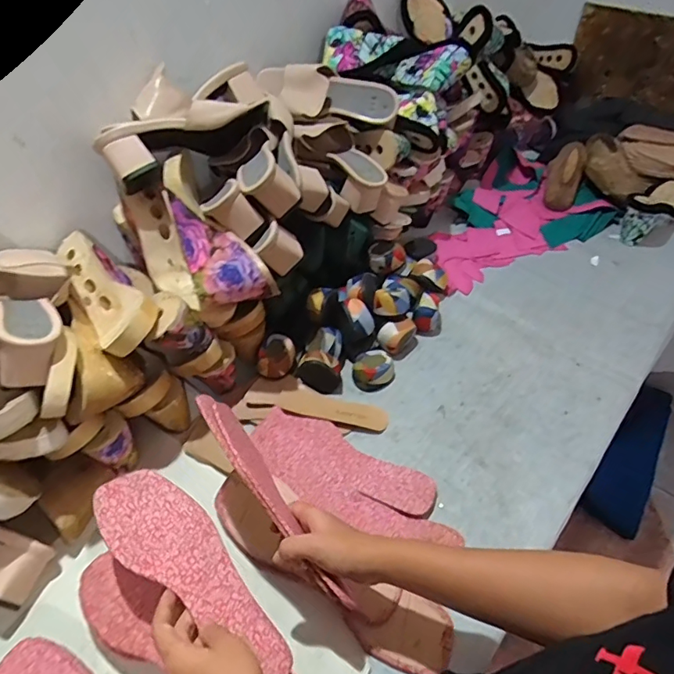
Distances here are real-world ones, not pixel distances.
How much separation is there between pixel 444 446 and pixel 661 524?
0.990 m

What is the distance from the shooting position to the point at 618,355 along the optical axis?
2.483ft

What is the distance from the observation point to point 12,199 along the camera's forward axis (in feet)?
2.026

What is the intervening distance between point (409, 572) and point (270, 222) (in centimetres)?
42.5

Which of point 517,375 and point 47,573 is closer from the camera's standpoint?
point 47,573

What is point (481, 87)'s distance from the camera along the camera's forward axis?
3.109 feet

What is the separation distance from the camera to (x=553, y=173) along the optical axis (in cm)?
96.8

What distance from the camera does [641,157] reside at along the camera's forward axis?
0.970m

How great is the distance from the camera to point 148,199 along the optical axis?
0.643 metres

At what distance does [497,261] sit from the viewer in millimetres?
916

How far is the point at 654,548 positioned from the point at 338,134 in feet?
4.117

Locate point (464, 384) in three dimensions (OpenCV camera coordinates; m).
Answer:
(0.187, 0.069, 0.738)

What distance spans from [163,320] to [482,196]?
0.679 meters

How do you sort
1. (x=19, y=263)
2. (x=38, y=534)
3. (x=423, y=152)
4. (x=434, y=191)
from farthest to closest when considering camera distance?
(x=434, y=191) → (x=423, y=152) → (x=19, y=263) → (x=38, y=534)

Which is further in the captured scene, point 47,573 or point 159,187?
point 159,187

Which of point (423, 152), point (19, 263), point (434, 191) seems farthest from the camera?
point (434, 191)

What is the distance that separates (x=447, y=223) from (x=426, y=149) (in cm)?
22.9

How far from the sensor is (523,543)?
578 millimetres

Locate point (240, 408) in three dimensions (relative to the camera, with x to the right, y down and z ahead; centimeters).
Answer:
(-13.7, 10.2, 71.6)

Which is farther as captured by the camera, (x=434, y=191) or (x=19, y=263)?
(x=434, y=191)

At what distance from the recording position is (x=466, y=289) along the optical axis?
0.873m

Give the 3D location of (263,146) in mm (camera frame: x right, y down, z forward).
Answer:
(-95, -245, 646)

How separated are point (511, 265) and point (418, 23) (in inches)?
18.10
